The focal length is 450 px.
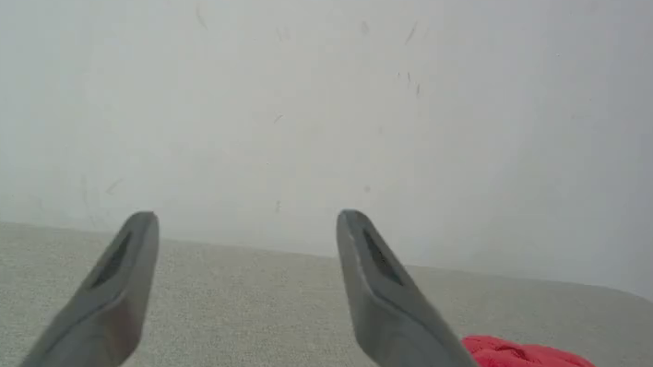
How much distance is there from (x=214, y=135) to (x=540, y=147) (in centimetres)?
48.4

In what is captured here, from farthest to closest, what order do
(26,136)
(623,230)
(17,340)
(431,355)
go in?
1. (623,230)
2. (26,136)
3. (17,340)
4. (431,355)

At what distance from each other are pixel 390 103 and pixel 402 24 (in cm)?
10.4

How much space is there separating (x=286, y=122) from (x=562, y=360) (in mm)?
407

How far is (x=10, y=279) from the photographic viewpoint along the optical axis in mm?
338

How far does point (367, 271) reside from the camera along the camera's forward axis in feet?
0.281

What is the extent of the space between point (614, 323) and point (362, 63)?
421mm

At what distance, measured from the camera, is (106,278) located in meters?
0.081

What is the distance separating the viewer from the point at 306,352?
35.2 cm

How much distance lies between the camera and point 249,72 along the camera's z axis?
560 mm

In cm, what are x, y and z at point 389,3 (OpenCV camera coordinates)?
(7.7, -22.5, 57.1)

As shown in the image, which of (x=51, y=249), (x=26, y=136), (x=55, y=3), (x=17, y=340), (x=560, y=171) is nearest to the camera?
(x=17, y=340)

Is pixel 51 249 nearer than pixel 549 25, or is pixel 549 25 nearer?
pixel 51 249

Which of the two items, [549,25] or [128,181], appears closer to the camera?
[128,181]

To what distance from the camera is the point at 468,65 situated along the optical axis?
63.5 centimetres

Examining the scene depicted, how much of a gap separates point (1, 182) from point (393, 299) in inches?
24.45

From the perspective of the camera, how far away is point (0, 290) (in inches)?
12.67

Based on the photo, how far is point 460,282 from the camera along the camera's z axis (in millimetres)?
551

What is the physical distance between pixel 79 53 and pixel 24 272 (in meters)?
0.274

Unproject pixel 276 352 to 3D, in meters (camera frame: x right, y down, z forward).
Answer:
(-0.038, 0.125, 0.342)

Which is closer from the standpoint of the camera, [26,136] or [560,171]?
[26,136]

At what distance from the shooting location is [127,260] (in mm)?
83

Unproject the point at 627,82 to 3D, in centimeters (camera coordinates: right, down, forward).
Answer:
(44.0, -15.0, 71.6)
